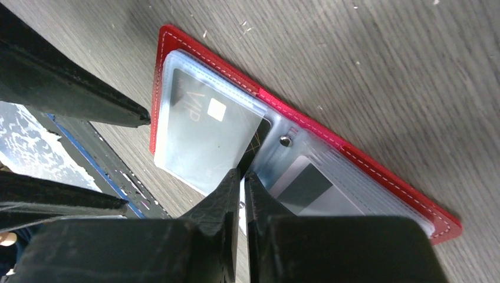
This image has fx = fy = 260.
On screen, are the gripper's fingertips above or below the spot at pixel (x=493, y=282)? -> Above.
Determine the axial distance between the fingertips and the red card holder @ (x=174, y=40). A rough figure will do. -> 4 cm.
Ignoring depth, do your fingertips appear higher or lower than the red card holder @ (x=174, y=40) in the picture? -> Lower.
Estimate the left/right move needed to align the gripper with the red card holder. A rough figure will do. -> Left: 3 cm.
